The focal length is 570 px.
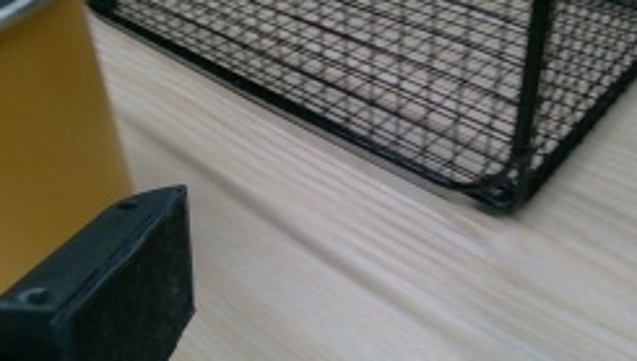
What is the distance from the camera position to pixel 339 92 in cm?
28.1

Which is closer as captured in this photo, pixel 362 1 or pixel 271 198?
pixel 271 198

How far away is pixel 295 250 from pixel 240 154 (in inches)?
2.53

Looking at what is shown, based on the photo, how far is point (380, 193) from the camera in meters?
0.229

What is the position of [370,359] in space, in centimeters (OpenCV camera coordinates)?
(1.7, 5.6, 17.6)

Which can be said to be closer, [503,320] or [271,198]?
[503,320]

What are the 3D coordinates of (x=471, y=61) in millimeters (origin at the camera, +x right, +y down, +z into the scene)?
(82, -63, 292)

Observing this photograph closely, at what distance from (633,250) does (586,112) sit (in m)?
0.072

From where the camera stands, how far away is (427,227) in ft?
0.701

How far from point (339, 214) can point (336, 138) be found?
4.8cm

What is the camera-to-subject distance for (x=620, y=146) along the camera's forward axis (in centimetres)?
23.7

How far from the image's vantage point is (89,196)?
6.35 inches

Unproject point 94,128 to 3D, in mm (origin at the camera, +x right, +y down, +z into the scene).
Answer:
(-60, -14, 157)

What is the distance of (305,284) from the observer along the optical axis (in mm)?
199

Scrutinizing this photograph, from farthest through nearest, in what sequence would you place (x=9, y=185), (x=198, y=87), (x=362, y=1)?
(x=362, y=1) → (x=198, y=87) → (x=9, y=185)

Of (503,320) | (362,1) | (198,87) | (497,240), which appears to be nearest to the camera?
(503,320)

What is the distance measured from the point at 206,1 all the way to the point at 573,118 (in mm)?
242

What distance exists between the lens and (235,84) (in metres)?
0.288

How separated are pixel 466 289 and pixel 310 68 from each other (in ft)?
0.509

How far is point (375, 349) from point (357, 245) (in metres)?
0.043

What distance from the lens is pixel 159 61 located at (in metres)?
0.323

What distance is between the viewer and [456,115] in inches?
10.15

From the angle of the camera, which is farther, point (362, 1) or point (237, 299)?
point (362, 1)
